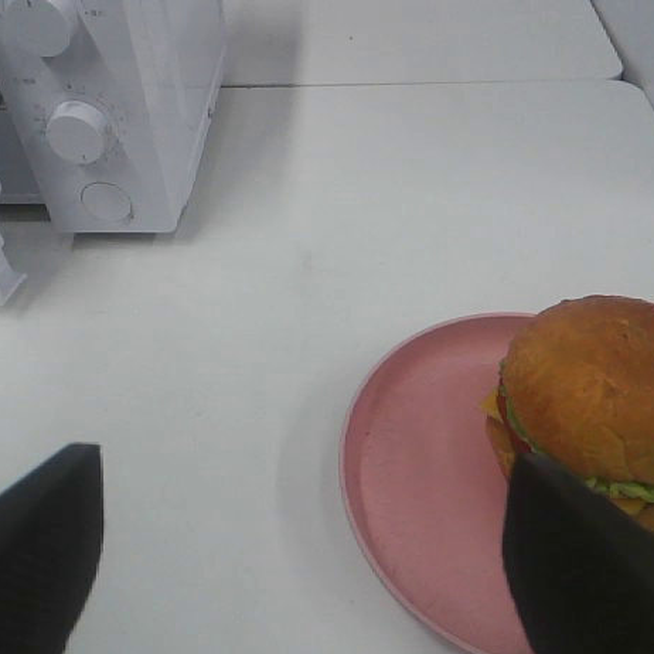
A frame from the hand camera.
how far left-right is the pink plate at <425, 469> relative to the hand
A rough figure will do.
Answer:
Roughly 7 centimetres right for the pink plate at <425, 469>.
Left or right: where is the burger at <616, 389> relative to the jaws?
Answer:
Going by the photo, right.
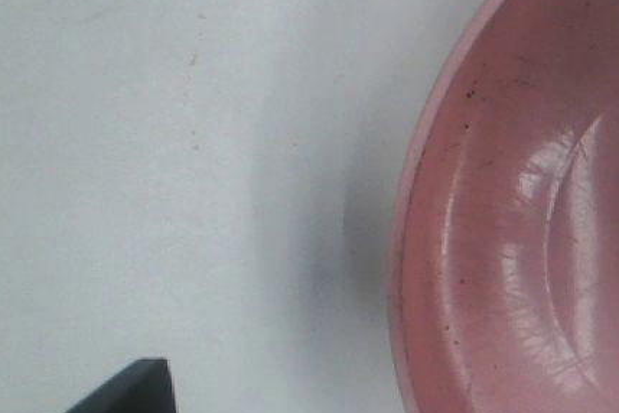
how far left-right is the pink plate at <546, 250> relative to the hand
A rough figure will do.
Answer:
Roughly 4 centimetres right for the pink plate at <546, 250>.
